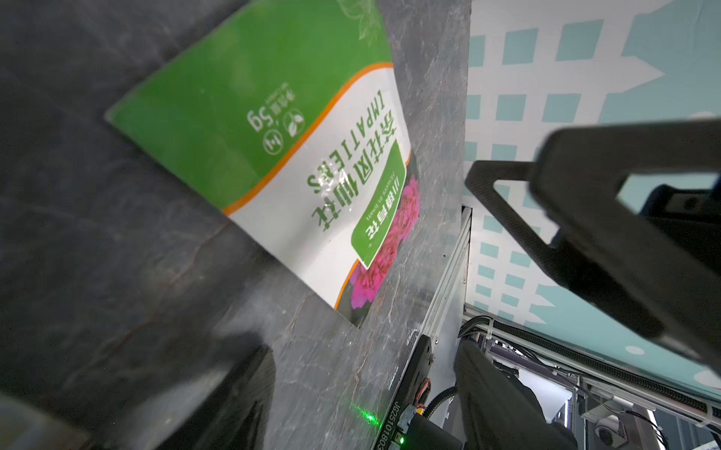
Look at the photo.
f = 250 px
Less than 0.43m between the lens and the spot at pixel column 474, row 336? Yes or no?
No
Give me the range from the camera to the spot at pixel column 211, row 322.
0.077m
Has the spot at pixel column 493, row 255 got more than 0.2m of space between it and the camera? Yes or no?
Yes
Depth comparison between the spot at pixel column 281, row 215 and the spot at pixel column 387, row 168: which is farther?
The spot at pixel column 387, row 168
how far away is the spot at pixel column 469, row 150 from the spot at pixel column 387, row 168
0.278m
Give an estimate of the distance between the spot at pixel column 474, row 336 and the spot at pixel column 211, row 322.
0.695m
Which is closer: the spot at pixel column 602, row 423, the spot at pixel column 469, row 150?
The spot at pixel column 469, row 150
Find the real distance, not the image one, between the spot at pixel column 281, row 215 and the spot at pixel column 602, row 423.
0.896m
